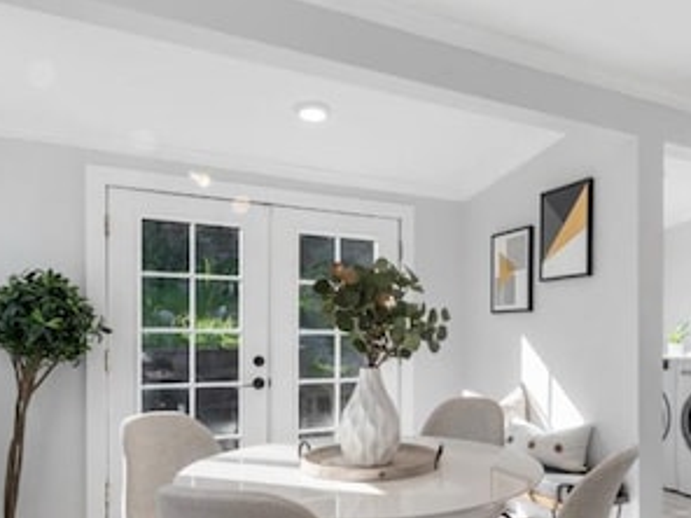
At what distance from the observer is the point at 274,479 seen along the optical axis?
169 centimetres

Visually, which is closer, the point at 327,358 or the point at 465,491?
the point at 465,491

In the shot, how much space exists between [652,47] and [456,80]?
905 millimetres

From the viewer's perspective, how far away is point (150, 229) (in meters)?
3.87

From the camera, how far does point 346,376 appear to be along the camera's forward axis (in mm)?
4204

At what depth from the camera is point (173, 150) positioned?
3878mm

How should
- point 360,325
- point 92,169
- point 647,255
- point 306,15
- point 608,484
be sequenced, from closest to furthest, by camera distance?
point 608,484 → point 360,325 → point 306,15 → point 647,255 → point 92,169

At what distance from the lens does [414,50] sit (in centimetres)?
262

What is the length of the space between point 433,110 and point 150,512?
247 centimetres

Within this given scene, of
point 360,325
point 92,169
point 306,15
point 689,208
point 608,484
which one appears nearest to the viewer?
point 608,484

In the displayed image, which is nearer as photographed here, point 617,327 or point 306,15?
point 306,15

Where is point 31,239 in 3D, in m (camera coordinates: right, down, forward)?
(-1.55, -0.06, 3.63)

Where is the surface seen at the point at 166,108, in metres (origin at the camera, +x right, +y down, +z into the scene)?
(-0.85, -0.72, 3.55)

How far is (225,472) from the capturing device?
1.81 m

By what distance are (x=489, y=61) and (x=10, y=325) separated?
242 centimetres

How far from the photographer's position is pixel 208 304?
393 centimetres

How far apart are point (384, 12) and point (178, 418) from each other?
5.39 feet

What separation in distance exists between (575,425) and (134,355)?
245 centimetres

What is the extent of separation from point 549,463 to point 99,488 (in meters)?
2.40

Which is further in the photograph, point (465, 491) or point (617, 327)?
point (617, 327)

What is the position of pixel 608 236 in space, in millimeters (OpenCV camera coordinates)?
(1372, -114, 3203)

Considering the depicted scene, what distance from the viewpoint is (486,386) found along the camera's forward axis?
4.18m

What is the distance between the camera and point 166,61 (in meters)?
3.18
